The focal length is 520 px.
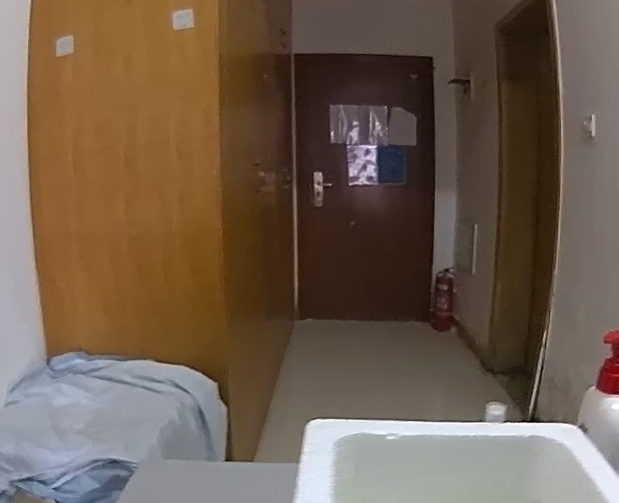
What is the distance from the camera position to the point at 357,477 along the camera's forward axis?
29.4cm

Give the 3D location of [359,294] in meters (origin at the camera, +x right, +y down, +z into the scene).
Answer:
(0.382, 0.327, 3.941)

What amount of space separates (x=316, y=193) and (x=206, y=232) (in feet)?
8.305

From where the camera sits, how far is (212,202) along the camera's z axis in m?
1.378

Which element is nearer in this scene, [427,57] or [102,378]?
[102,378]

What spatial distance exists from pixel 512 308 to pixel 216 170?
2051 millimetres

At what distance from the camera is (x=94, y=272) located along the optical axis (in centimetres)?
141.8

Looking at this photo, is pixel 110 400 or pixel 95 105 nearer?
pixel 110 400

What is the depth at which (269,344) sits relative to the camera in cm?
236.8

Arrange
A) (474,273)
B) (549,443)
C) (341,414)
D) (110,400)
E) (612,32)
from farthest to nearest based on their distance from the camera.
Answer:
1. (474,273)
2. (341,414)
3. (612,32)
4. (110,400)
5. (549,443)

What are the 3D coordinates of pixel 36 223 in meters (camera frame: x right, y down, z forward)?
(-0.805, -0.114, 1.403)

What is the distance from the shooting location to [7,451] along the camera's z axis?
0.978 m

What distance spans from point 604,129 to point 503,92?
1.119 metres

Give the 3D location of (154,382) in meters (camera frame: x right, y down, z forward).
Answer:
(-0.414, 0.342, 1.310)

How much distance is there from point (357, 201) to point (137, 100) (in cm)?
264.7

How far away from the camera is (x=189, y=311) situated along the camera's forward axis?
142.1cm

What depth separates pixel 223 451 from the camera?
1.352 meters

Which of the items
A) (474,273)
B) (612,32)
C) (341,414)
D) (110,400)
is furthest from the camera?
(474,273)

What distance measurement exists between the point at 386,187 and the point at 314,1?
1562 mm

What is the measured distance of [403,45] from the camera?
12.166ft

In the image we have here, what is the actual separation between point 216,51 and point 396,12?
2.853m

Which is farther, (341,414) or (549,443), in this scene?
(341,414)

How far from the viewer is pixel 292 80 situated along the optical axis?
12.205 feet
